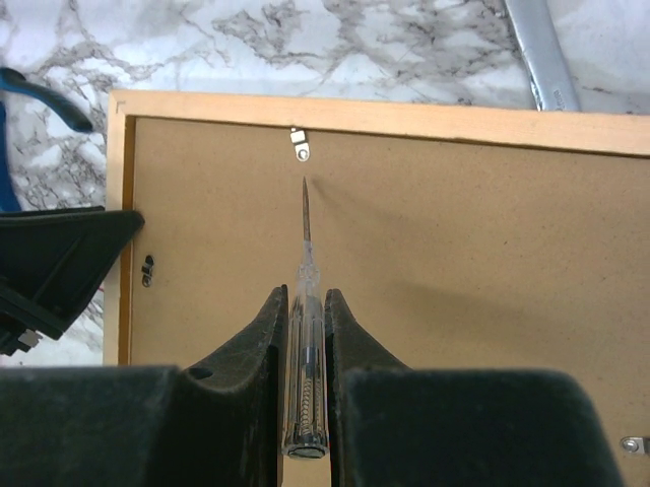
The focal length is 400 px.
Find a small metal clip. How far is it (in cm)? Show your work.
Pixel: (299, 137)
Edges: (295, 127), (306, 160)
Apparent size = √((306 − 295)² + (160 − 127)²) = 35 px
Actual size ≈ 1.8 cm
Depth = focal length × actual size / apparent size = 400 × 1.8 / 35 = 20.6 cm
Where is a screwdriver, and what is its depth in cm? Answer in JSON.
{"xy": [306, 435], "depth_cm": 9.1}
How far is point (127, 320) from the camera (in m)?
0.271
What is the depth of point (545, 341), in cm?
18.1
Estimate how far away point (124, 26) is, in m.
0.316
